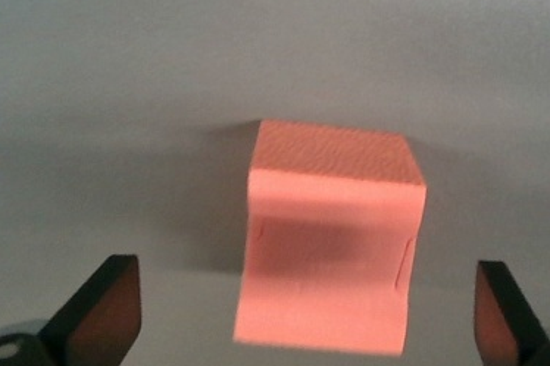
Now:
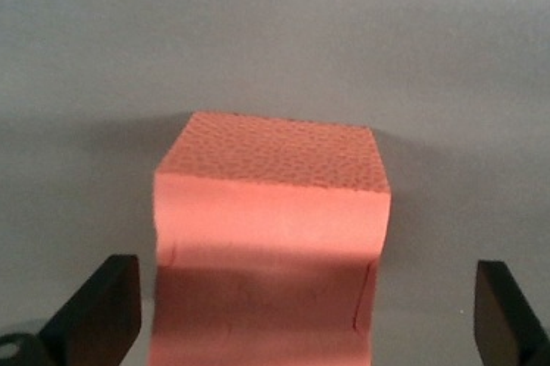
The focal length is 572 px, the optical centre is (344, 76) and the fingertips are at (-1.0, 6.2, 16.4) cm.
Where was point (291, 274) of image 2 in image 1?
[348, 247]
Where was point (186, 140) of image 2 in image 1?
[262, 144]
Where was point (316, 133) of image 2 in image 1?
[361, 138]
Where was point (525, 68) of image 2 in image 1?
[534, 72]
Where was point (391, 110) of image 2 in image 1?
[419, 116]
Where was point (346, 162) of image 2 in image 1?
[389, 162]
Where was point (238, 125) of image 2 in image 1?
[299, 132]
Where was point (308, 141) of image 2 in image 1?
[356, 145]
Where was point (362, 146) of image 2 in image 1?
[399, 149]
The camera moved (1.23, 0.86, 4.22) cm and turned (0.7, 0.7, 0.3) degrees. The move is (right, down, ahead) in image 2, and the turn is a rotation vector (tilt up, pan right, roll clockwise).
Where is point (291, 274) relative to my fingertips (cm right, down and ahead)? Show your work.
Match in image 1: (348, 247)
Lens distortion: small
With the camera's turn undone = (348, 247) rotated by (-0.7, -0.7, -0.3) degrees = (342, 255)
Shift in x = 342 - 291 = 51 px
Pixels from centre = 342 - 344 = -2 px
Depth = (focal length · move right - pixels from centre · move ahead) / shift = (572 · 1.23 - (-2) · 4.22) / 51 = (703.56 - (-8.44)) / 51 = 712 / 51 = 14.0 cm
Right of the camera = (x - centre x) · depth / focal length = (291 - 344) · 14.0 / 572 = -1.3 cm
Down from the camera = (y - centre y) · depth / focal length = (274 - 76) · 14.0 / 572 = 4.8 cm
From the fingertips = (right, down, depth) - fingertips = (-1.3, 4.8, 14.0) - (-1.0, 6.2, 16.4) = (-0.3, -1.4, -2.4) cm
Would closing now pinch that exact spot? maybe
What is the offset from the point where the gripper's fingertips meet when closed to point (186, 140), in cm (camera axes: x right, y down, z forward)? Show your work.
Match in image 1: (262, 144)
Lens distortion: small
With the camera's turn undone = (262, 144) rotated by (-0.7, -0.7, -0.3) degrees = (255, 152)
Shift in x = 255 - 186 = 69 px
Pixels from centre = 255 - 344 = -89 px
Depth = (focal length · move right - pixels from centre · move ahead) / shift = (572 · 1.23 - (-89) · 4.22) / 69 = (703.56 - (-375.58)) / 69 = 1079.14 / 69 = 15.6 cm
Right of the camera = (x - centre x) · depth / focal length = (186 - 344) · 15.6 / 572 = -4.3 cm
Down from the camera = (y - centre y) · depth / focal length = (140 - 76) · 15.6 / 572 = 1.7 cm
From the fingertips = (right, down, depth) - fingertips = (-4.3, 1.7, 15.6) - (-1.0, 6.2, 16.4) = (-3.3, -4.5, -0.8) cm
Would closing now pinch that exact spot? no
